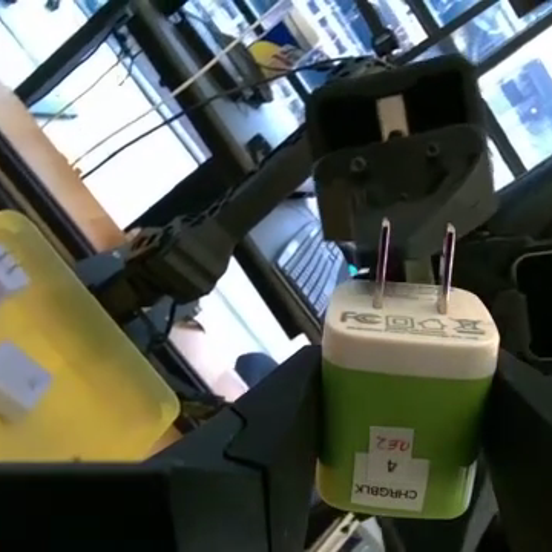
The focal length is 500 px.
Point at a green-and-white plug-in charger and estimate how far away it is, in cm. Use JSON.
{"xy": [411, 358], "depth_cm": 8.7}
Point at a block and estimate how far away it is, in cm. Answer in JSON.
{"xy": [9, 382], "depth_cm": 41.0}
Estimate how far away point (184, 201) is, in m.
0.96
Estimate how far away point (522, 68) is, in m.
3.06
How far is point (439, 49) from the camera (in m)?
0.78
